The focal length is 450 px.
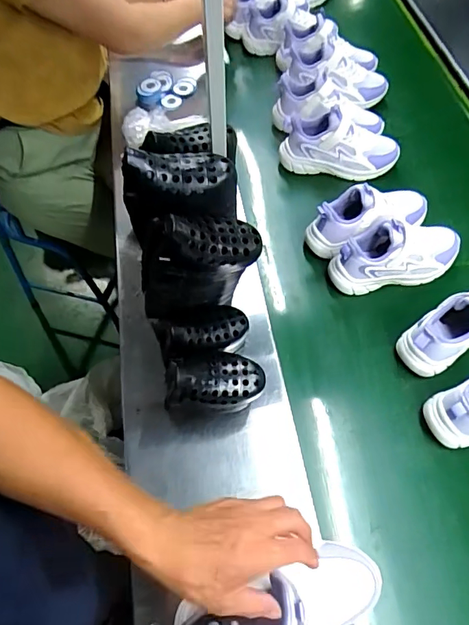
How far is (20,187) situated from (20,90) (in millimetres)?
199

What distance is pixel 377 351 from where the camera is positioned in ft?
2.33

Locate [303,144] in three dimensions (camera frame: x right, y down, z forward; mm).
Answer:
(132, -322, 856)

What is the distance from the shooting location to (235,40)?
1132 mm

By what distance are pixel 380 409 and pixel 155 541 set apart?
412mm

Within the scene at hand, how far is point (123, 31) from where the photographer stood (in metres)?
0.85

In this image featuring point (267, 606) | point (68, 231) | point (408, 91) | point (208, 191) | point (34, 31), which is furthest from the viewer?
point (68, 231)

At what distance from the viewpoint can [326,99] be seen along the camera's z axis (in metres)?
0.88

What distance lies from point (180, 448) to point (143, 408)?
0.259 feet

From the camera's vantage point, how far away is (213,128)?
0.67 m

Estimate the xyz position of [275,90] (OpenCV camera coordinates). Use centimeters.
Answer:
(8.6, -46.6, 93.8)

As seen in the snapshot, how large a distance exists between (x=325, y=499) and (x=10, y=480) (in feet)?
1.35

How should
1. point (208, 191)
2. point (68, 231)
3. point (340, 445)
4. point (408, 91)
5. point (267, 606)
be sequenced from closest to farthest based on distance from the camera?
point (267, 606), point (208, 191), point (340, 445), point (408, 91), point (68, 231)

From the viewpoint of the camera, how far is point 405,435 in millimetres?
647

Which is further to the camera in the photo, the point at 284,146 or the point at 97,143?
the point at 97,143

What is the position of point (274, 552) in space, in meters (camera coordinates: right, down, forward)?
(0.035, 0.209, 0.390)

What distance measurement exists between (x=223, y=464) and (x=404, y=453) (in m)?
0.26

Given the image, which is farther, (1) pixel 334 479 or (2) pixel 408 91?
(2) pixel 408 91

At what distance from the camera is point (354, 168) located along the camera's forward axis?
880 mm

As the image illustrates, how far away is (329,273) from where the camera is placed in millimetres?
768

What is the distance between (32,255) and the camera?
166.9cm

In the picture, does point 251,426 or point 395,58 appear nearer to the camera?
point 251,426

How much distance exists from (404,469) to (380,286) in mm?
299
